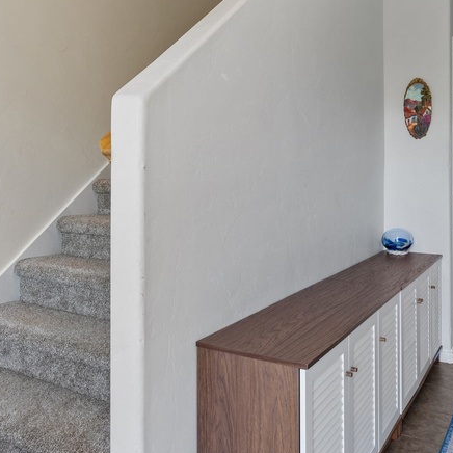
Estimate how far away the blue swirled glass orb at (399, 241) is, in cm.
332.8
